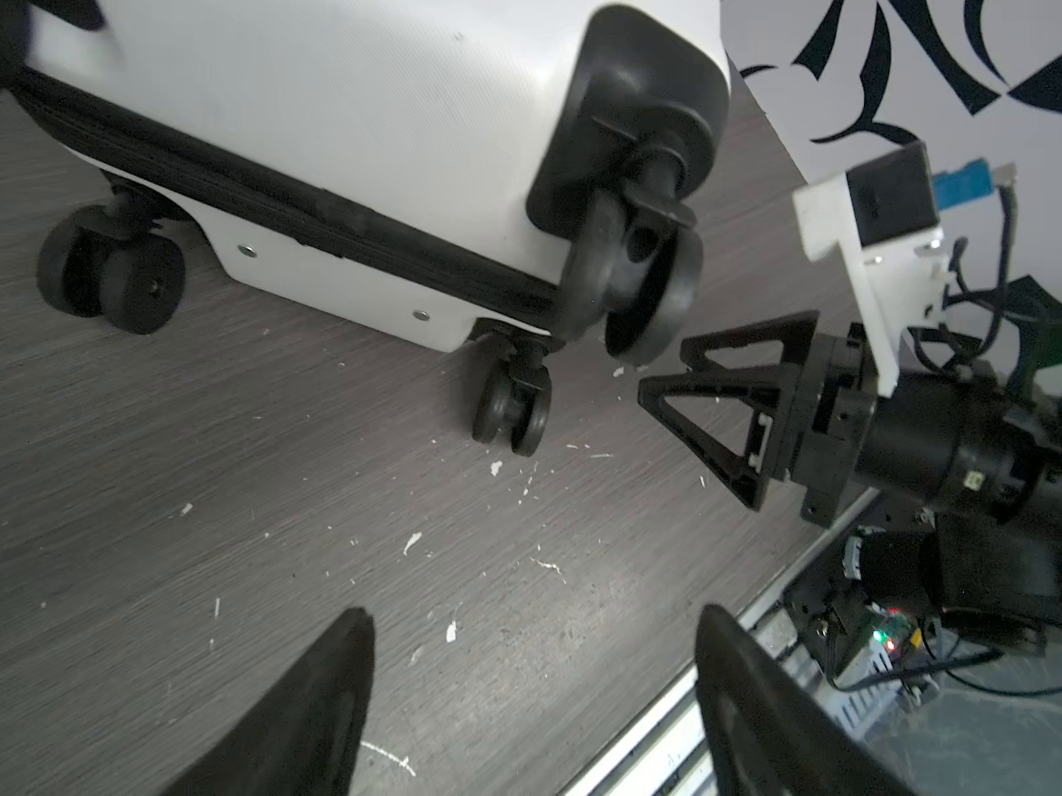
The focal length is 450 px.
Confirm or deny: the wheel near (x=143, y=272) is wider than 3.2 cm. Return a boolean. true
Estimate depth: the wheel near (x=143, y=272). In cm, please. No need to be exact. 25 cm
